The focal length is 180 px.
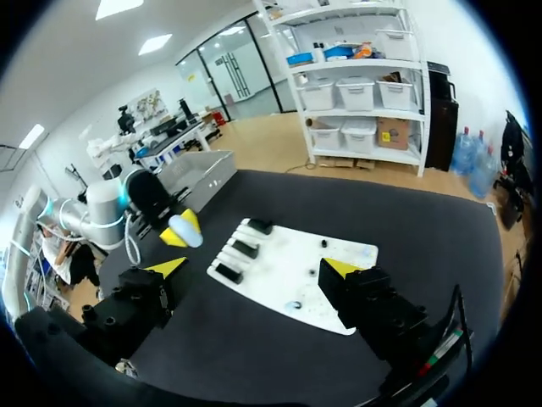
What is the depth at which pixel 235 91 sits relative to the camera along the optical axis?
3590 mm

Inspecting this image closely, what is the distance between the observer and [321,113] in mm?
1334

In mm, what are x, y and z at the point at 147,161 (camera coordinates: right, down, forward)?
(-1873, -606, 2515)

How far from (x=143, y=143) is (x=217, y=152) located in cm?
198.7

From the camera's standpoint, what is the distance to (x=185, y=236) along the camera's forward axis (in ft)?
0.74

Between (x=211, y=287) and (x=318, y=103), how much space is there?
58.82 inches

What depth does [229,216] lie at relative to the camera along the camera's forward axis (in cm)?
45.9

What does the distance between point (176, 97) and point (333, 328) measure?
16.550 feet

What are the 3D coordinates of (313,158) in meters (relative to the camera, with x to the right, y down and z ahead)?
(0.553, -0.406, 1.782)

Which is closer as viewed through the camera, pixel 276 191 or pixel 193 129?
pixel 276 191

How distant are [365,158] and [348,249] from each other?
157.3 cm

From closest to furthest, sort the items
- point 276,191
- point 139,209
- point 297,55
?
point 139,209 → point 276,191 → point 297,55

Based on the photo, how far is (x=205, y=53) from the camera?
118.03 inches

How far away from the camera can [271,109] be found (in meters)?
3.56

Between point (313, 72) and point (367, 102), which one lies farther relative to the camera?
point (313, 72)

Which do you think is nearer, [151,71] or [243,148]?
[243,148]

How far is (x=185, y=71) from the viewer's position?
3.49m

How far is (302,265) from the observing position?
0.29 m

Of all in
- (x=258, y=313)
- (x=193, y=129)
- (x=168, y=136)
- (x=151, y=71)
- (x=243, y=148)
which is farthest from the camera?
(x=151, y=71)

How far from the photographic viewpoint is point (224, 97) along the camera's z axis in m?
3.83

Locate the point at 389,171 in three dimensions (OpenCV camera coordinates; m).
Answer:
(1.192, -0.244, 1.340)

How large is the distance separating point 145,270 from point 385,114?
1.56 metres

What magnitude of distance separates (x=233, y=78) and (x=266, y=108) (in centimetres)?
104.2
